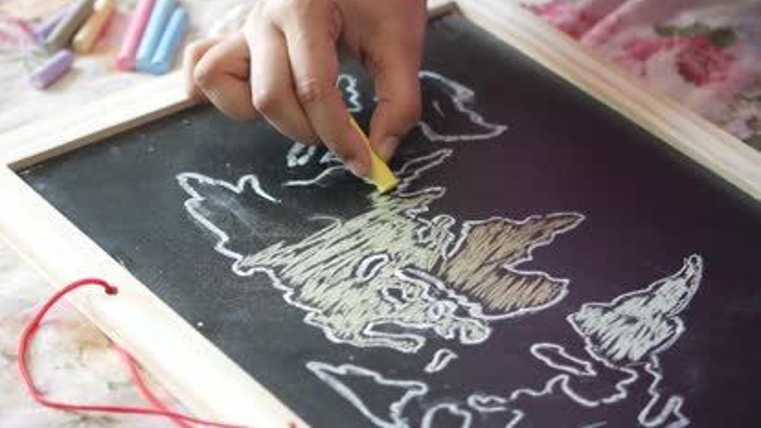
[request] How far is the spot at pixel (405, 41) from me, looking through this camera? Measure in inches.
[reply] 42 in.
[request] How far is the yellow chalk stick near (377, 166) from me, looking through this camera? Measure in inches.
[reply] 40 in.
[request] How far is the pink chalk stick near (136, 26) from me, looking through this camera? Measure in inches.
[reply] 47 in.
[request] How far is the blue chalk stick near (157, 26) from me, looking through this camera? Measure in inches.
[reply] 47 in.
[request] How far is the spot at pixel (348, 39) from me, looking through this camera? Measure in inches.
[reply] 42 in.
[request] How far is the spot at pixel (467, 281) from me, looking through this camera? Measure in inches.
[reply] 38 in.
